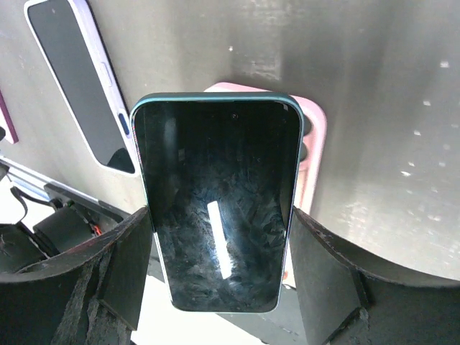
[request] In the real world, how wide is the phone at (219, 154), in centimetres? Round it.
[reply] Around 7 centimetres across.
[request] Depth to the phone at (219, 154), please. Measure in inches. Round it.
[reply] It's about 5 inches away.
